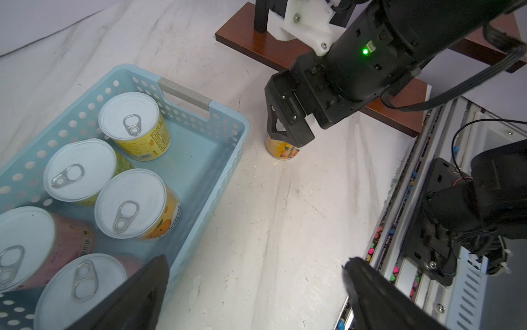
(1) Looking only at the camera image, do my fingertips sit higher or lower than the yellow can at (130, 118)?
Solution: Lower
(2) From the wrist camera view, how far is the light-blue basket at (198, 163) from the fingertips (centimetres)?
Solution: 23.6 cm
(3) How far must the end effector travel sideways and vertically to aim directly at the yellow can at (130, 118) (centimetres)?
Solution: Left by 17.6 cm, then up by 2.3 cm
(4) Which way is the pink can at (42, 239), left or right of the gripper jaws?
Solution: Left
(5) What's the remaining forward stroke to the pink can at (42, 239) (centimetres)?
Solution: 7.3 cm
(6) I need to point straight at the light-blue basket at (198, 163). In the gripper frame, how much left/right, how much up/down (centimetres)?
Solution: Left by 9.9 cm, then down by 5.0 cm
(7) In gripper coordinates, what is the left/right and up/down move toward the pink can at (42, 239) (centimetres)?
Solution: Left by 22.1 cm, then down by 6.3 cm
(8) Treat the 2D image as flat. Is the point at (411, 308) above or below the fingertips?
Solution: Below
